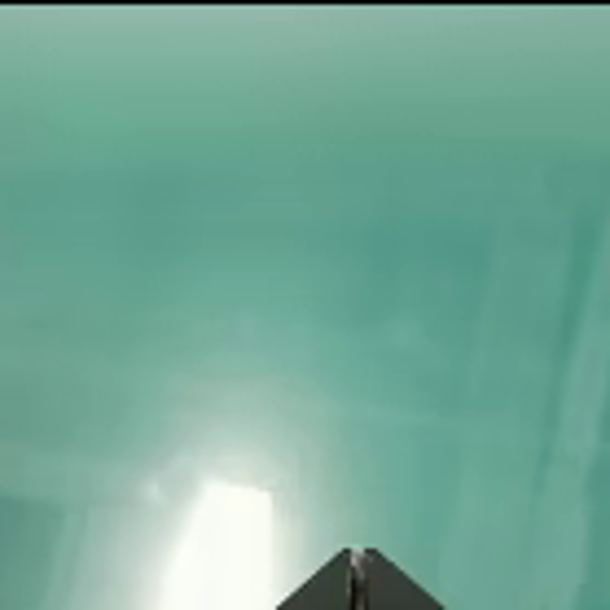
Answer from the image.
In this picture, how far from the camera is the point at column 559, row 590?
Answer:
38 centimeters
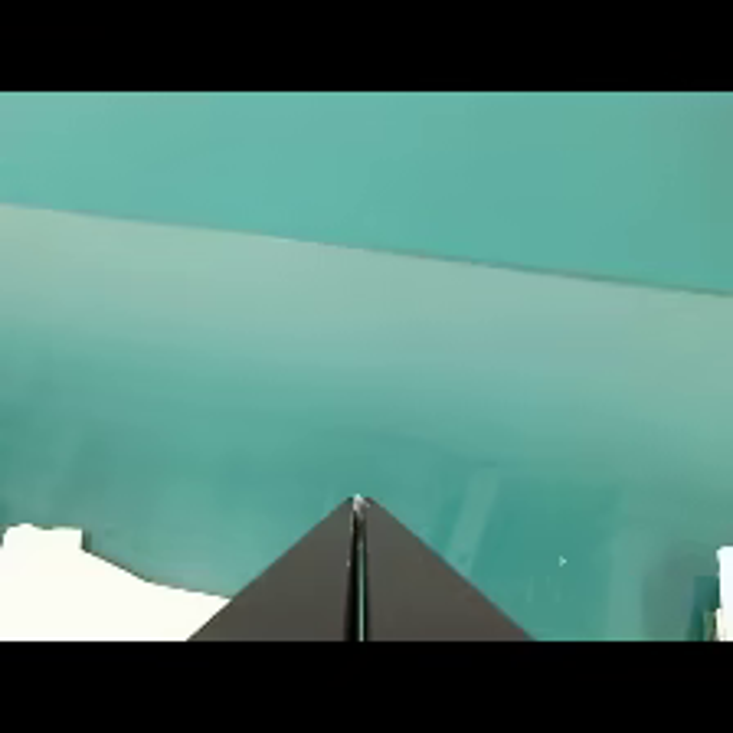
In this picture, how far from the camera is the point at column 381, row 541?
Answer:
14 centimeters
